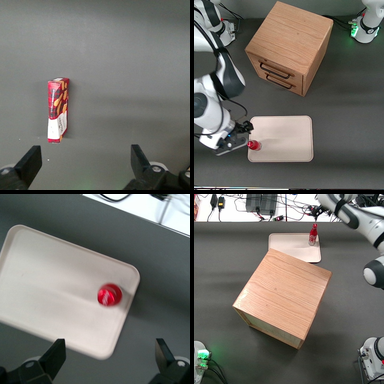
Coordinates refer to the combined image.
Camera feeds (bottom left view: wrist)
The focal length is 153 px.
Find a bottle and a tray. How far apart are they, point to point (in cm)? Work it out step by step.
Bottle: at (109, 294), depth ≈ 32.6 cm
Tray: at (41, 284), depth ≈ 42.2 cm
Offset across the image ≈ 19.7 cm
Depth offset = 42.2 − 32.6 = 9.6 cm
Total distance = √(offset across the image² + depth offset²) = √(19.7² + 9.6²) = 21.9 cm
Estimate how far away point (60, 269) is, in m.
0.422
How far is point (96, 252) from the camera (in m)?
0.418
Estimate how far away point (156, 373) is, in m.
0.422
